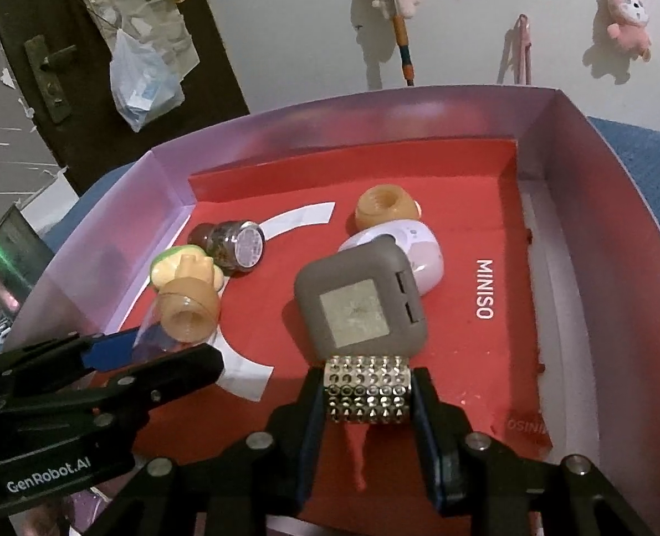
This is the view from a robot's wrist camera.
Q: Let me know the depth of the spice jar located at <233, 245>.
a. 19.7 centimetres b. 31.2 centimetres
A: a. 19.7 centimetres
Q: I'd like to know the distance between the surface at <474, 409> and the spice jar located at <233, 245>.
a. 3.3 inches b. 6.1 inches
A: b. 6.1 inches
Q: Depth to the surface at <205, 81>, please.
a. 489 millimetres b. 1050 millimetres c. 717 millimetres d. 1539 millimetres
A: b. 1050 millimetres
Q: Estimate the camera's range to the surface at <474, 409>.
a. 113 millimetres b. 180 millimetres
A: a. 113 millimetres
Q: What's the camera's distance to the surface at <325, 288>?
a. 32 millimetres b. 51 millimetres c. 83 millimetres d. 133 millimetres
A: d. 133 millimetres
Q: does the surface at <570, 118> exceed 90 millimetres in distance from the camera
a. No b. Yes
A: b. Yes
